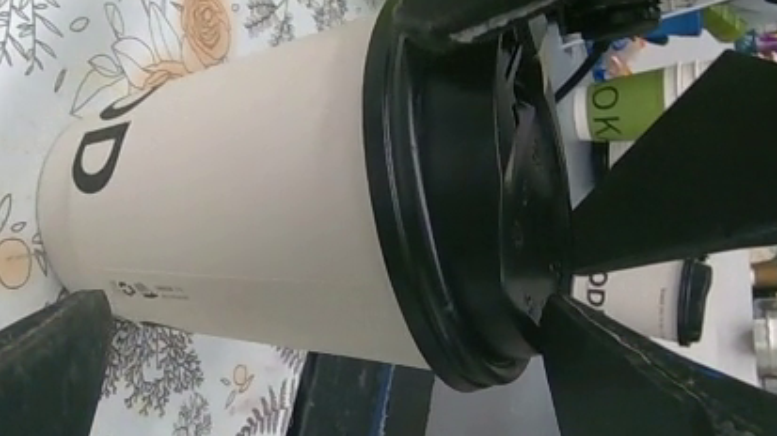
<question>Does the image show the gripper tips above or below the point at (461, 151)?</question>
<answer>The gripper tips appear below the point at (461, 151) in the image.</answer>
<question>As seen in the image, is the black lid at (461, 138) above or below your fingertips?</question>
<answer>In the image, the black lid at (461, 138) is above the fingertips.</answer>
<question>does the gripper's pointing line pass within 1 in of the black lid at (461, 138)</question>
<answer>no</answer>
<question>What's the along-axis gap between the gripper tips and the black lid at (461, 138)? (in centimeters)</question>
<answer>Roughly 1.2 cm ahead of the tips.</answer>
